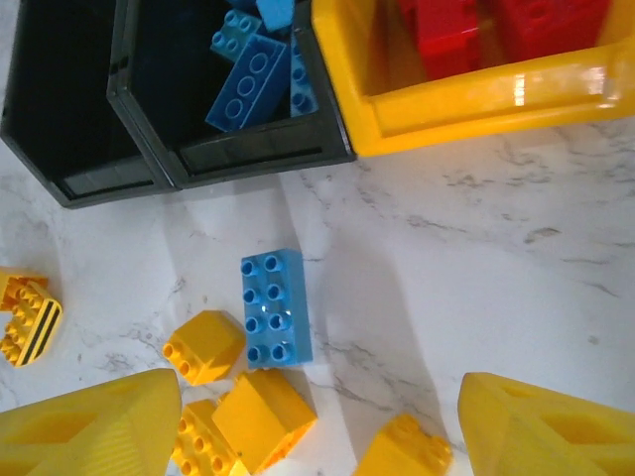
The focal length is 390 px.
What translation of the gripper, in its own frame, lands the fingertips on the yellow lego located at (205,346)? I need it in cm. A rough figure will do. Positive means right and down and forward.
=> (-7, 8, 11)
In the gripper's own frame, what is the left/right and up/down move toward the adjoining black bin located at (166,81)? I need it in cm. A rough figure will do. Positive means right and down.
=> (-9, -6)
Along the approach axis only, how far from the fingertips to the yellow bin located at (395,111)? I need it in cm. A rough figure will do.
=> 11
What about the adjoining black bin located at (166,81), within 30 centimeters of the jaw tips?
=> Yep
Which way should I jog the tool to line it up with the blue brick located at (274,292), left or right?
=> left
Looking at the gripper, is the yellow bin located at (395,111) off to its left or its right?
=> right
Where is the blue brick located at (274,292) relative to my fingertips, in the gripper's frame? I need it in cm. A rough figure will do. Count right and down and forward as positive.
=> (-3, 4, 11)
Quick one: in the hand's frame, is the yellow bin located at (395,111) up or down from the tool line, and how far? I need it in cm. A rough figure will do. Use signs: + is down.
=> -5
